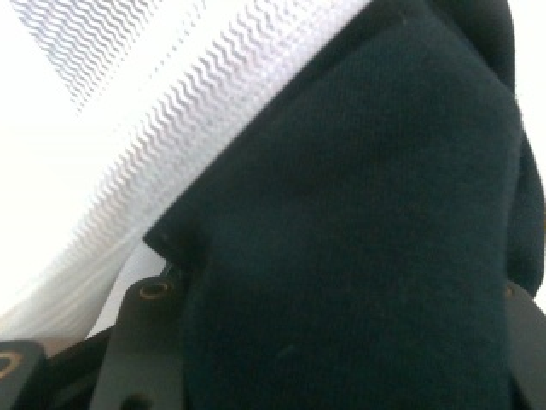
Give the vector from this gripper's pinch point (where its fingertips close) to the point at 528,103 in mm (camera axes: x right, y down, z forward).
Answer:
(148, -70, 113)

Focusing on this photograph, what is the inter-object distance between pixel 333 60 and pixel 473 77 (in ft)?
0.079

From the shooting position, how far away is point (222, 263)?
65mm

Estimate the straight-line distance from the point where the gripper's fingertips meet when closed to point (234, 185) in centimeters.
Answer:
5.0

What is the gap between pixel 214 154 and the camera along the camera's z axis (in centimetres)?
6.7

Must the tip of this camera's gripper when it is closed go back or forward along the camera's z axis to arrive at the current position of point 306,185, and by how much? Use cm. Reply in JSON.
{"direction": "back", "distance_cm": 5.0}

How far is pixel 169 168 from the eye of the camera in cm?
6.6

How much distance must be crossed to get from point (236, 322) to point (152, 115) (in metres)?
0.037

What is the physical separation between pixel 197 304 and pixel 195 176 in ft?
0.077

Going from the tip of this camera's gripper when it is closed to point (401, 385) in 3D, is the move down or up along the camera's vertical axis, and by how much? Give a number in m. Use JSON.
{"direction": "down", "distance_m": 0.020}

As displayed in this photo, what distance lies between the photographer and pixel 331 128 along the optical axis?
62 mm

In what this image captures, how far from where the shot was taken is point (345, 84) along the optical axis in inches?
2.41

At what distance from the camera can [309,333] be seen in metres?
0.060

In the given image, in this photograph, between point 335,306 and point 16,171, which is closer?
point 335,306

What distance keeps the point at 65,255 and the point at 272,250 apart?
0.040m

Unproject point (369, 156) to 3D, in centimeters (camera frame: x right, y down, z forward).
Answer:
(1.6, -0.8, 6.2)

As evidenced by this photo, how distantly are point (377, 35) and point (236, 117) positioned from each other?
0.027m

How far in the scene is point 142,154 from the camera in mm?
63

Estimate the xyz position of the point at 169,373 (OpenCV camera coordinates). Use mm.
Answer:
(-17, 28, 61)

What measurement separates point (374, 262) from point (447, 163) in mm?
20

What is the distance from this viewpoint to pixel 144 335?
0.069 meters

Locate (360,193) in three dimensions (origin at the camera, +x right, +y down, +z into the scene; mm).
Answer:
(15, -2, 62)

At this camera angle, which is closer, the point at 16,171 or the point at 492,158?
the point at 492,158

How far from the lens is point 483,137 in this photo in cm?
6.1
